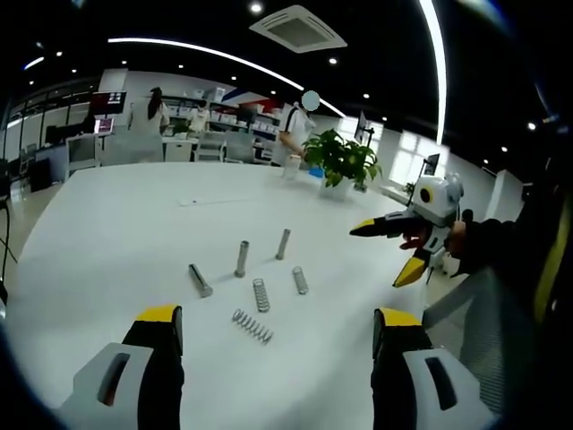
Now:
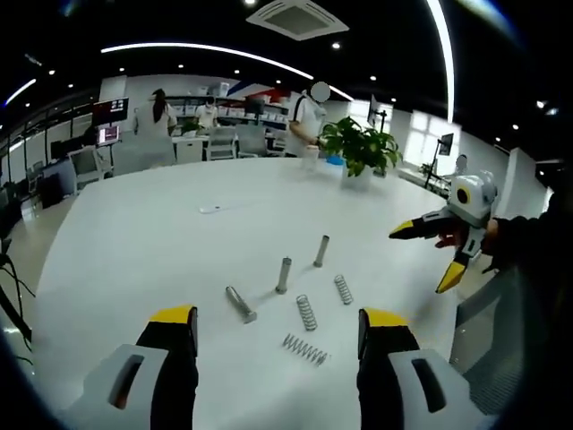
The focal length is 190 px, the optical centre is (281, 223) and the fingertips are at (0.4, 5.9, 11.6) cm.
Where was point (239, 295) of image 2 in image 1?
[199, 272]
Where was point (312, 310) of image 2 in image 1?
[266, 293]
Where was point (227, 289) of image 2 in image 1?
[190, 267]
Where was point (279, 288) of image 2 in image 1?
[238, 271]
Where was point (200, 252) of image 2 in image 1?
[173, 236]
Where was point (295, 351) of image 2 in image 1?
[243, 328]
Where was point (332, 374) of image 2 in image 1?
[279, 353]
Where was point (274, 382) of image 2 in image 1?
[221, 353]
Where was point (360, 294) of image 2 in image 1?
[316, 286]
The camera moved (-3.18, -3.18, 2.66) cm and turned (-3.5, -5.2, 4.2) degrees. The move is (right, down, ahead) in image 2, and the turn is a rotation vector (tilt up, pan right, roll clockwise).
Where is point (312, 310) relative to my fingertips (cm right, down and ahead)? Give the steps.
In image 1: (266, 293)
Lens distortion: too large to triangulate
Depth by eye ≈ 23.3 cm
Right of the camera ≈ 4.0 cm
Down from the camera ≈ 11.7 cm
Offset = (right, down, depth) - fingertips = (4.0, 11.7, 23.3) - (0.4, 5.9, 11.6) = (3.6, 5.8, 11.7) cm
Between the fingers? no
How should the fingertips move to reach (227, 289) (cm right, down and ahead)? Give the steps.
In image 1: (190, 267)
Lens distortion: small
Corrected for the turn = (190, 267) rotated by (3.5, 5.2, -4.2) degrees = (214, 259)
Disparity in y = 259 - 289 = -30 px
Pixels from centre = 259 - 223 = 36 px
Depth = (focal length * move down - pixels from centre * move ahead) / disparity = (190 * (-3.18) - 36 * 2.66) / (-30) = (-604.2 - 95.76) / (-30) = -699.96 / (-30) = 23.3 cm
Right of the camera ≈ -7.2 cm
Down from the camera ≈ 8.8 cm
Offset = (right, down, depth) - fingertips = (-7.2, 8.8, 23.3) - (0.4, 5.9, 11.6) = (-7.6, 2.9, 11.7) cm
Between the fingers? no
